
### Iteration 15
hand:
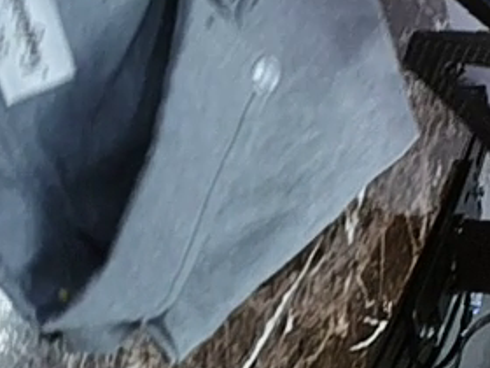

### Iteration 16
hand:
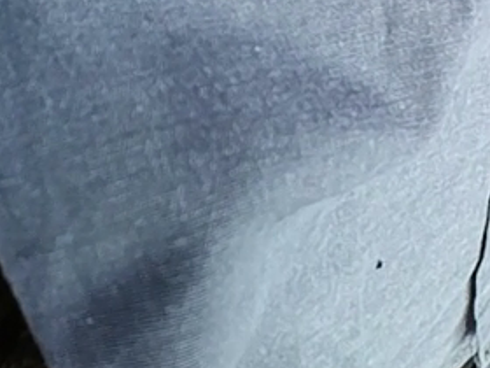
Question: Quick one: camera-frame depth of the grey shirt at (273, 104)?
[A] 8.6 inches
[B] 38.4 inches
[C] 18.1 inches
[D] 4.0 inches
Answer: D

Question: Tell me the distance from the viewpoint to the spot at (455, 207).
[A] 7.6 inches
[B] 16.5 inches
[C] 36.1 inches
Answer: A

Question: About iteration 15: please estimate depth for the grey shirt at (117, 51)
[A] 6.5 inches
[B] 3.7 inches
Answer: A

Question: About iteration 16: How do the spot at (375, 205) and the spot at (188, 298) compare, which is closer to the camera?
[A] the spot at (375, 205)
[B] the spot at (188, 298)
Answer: B

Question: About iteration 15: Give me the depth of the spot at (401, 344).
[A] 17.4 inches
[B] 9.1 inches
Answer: A

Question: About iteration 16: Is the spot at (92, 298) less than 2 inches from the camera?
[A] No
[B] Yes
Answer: A

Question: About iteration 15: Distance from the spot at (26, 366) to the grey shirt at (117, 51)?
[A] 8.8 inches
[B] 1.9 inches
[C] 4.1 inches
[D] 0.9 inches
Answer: C

